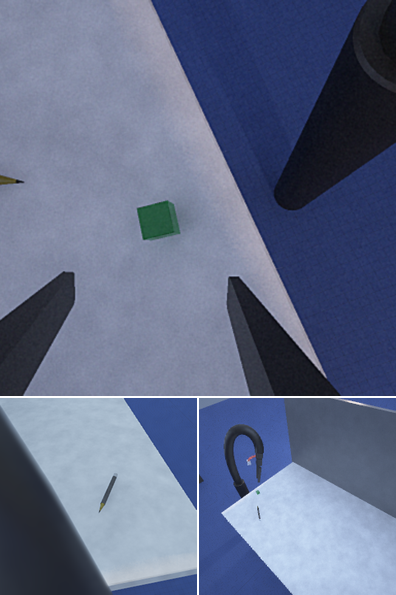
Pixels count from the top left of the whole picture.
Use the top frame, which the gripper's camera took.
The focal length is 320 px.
Q1. how far do the fingers have to go forward to get to the block
I need it in m. Digits only.
A1. 0.093

